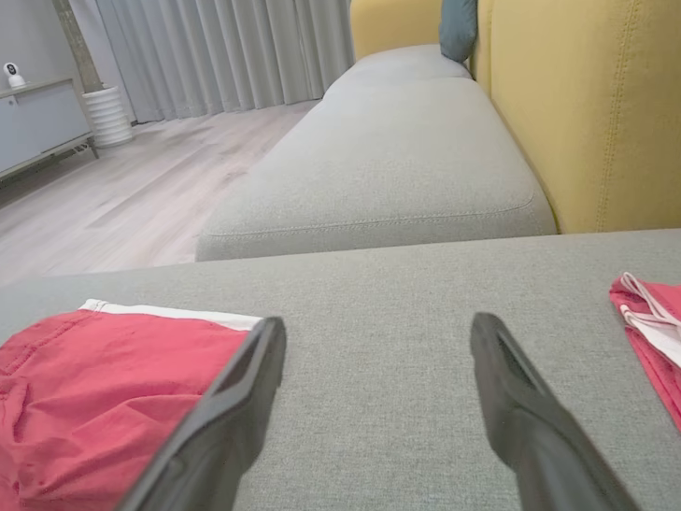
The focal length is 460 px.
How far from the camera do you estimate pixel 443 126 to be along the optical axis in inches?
38.06

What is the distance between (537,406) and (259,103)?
4.140 meters

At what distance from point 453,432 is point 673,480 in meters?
0.113

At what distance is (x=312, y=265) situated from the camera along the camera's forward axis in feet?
1.628

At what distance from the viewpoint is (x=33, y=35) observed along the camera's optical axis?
10.416ft

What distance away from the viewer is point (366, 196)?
710 millimetres

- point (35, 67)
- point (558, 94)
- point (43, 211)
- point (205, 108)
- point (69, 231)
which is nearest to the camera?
point (558, 94)

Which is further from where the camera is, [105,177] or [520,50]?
[105,177]

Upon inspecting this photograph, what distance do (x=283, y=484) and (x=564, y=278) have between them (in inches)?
10.93

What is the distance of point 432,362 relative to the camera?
0.309m

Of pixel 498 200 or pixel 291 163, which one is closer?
pixel 498 200

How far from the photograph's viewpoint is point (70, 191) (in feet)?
8.320

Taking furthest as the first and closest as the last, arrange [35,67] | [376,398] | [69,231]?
[35,67] → [69,231] → [376,398]

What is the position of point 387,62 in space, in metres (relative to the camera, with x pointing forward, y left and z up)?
(2.119, -0.211, 0.862)

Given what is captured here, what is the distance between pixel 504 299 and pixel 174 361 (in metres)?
0.248

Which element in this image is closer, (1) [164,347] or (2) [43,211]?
(1) [164,347]

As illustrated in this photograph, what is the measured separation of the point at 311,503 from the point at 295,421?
58 millimetres

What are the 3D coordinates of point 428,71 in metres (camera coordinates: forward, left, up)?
(1.710, -0.321, 0.667)

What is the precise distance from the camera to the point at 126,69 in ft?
13.167

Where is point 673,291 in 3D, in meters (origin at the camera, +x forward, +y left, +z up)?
(0.303, -0.232, -0.025)

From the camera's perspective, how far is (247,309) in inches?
16.45

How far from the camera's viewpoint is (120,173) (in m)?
2.667

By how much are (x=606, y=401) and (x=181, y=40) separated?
13.923 feet
